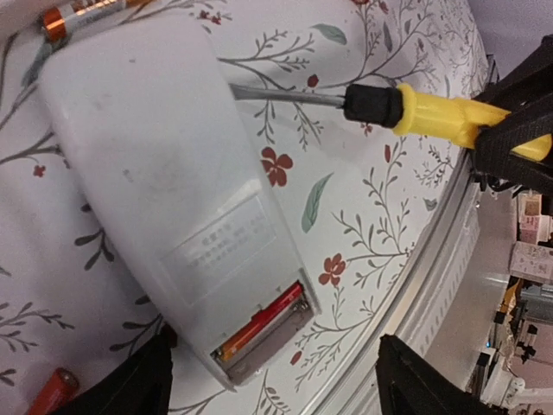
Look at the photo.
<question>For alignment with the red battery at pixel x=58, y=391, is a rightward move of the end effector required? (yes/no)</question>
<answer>No.</answer>
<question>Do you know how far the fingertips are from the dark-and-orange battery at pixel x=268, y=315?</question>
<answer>That's about 15 millimetres.</answer>
